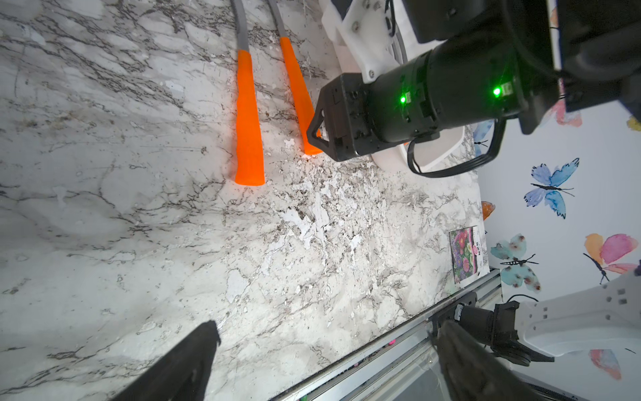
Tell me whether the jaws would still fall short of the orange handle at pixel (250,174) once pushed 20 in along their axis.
no
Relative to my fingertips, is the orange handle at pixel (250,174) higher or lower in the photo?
higher
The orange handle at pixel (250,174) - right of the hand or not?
no
